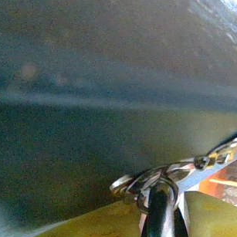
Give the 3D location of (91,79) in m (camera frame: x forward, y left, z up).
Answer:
(0.048, 0.004, 0.006)

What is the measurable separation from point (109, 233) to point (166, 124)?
1.18 inches

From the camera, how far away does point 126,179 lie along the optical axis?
0.084 m

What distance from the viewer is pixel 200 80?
69 millimetres

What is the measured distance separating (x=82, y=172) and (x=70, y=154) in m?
0.011

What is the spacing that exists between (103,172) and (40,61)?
37 mm

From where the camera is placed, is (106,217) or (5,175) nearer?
(5,175)

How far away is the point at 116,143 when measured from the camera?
0.062 m

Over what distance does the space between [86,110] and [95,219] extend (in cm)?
3.9

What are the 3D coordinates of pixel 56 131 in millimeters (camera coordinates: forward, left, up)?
(50, 10, -2)

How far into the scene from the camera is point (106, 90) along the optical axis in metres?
0.049

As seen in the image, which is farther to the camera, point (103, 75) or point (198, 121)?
point (198, 121)

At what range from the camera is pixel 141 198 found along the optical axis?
8.5 centimetres

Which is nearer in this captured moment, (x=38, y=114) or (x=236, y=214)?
(x=38, y=114)

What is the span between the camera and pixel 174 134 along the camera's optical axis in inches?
2.79

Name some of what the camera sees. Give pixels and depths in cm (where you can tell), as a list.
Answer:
- blue-grey tin box (64, 28)
- small padlock (157, 217): 6.7 cm

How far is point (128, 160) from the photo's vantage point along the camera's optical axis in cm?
7.3

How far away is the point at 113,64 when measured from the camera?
0.053m
